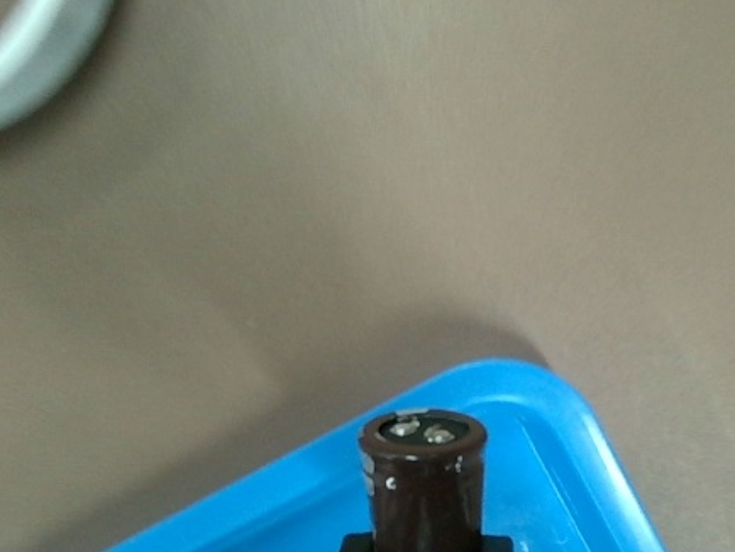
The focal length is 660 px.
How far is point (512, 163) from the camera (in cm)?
23.2
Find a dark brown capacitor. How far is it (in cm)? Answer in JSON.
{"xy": [422, 452], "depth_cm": 14.7}
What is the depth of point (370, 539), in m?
0.16
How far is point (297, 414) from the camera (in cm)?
24.5
